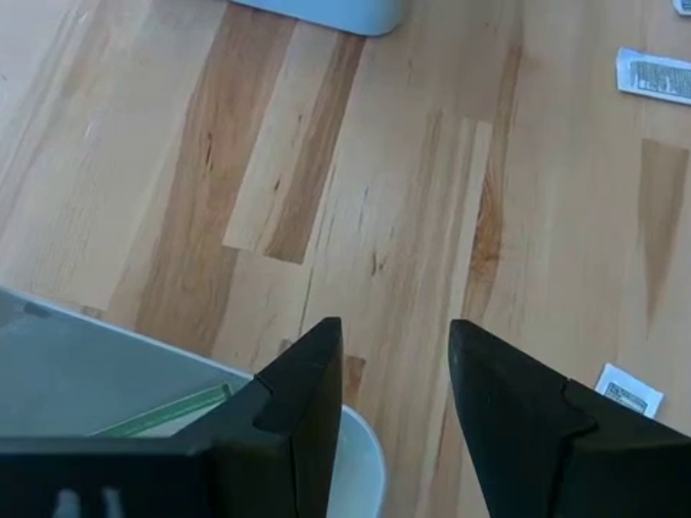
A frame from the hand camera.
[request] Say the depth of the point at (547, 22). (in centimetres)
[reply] About 30.3cm.
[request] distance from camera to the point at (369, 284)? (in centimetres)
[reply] It's 24.8cm away.
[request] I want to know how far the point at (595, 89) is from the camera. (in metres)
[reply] Depth: 0.291m.
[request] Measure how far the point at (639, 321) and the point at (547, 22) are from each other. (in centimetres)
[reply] Straight line: 20.0cm.
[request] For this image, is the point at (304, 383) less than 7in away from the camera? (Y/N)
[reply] Y
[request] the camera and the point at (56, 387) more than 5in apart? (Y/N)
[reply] Y
